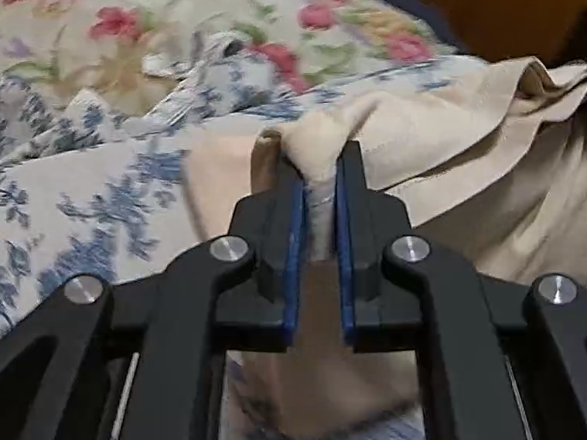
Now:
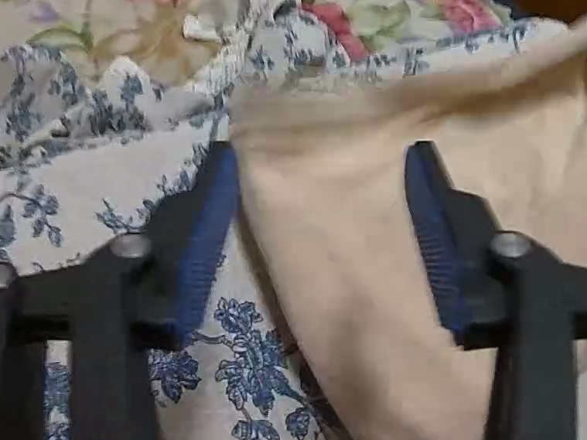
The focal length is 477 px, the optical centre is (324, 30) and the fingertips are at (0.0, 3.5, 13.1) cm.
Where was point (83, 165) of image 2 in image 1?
[51, 166]
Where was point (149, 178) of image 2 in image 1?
[102, 178]
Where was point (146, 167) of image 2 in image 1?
[104, 169]
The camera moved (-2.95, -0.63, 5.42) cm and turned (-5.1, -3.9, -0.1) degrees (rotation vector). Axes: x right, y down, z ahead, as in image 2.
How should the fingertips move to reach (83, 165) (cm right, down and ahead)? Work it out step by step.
In image 1: (51, 166)
Lens distortion: too large to triangulate
Depth ≈ 19.5 cm
Right of the camera ≈ -11.2 cm
Down from the camera ≈ 6.3 cm
From the fingertips = (right, down, depth) − fingertips = (-11.2, 6.3, 19.5) − (0.0, 3.5, 13.1) = (-11.2, 2.8, 6.4) cm
Is that point where the fingertips would close? no
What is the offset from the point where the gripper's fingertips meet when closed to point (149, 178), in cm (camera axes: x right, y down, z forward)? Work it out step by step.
In image 1: (102, 178)
Lens distortion: too large to triangulate
Depth ≈ 20.0 cm
Right of the camera ≈ -8.0 cm
Down from the camera ≈ 6.7 cm
From the fingertips = (right, down, depth) − fingertips = (-8.0, 6.7, 20.0) − (0.0, 3.5, 13.1) = (-8.0, 3.2, 6.9) cm
Is that point where the fingertips would close? no
